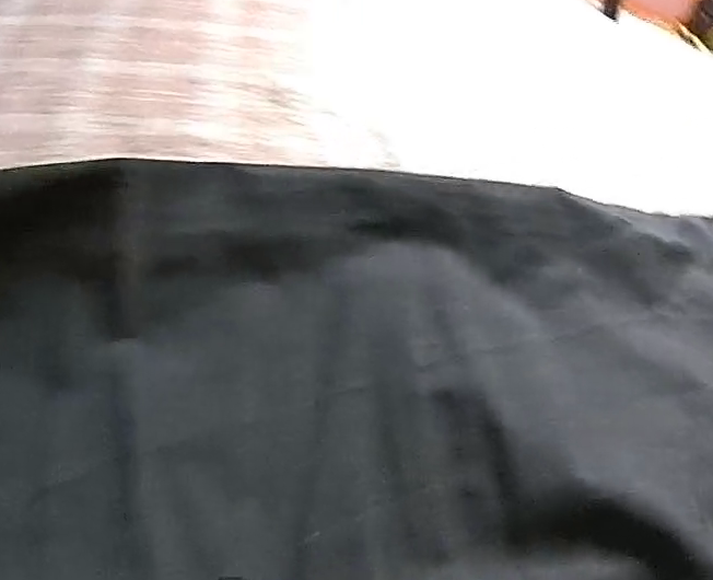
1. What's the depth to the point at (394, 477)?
15.1cm.
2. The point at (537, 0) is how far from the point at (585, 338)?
32.4cm.
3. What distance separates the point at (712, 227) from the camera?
28.0cm.
